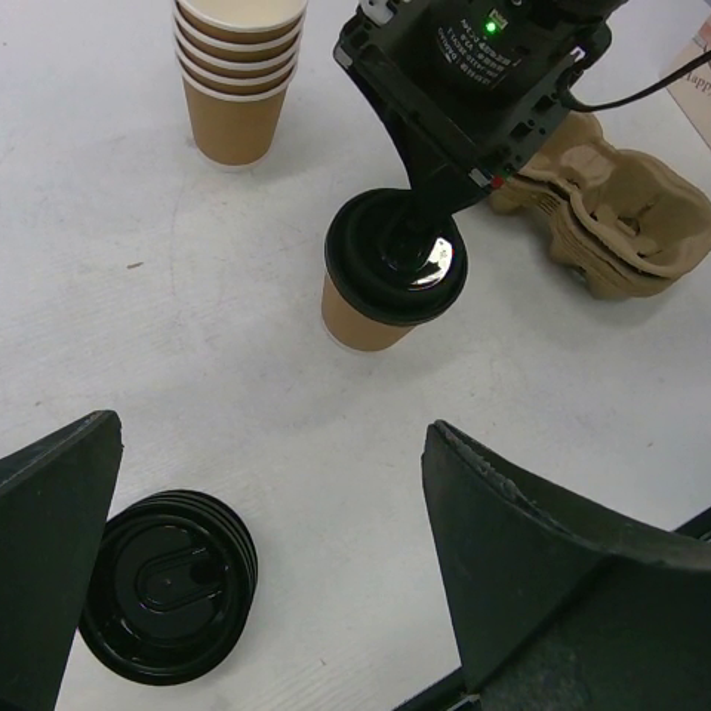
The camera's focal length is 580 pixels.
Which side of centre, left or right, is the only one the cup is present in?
Left.

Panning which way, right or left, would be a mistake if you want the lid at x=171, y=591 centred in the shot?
Right.

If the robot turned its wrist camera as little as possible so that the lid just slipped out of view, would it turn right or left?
Right.

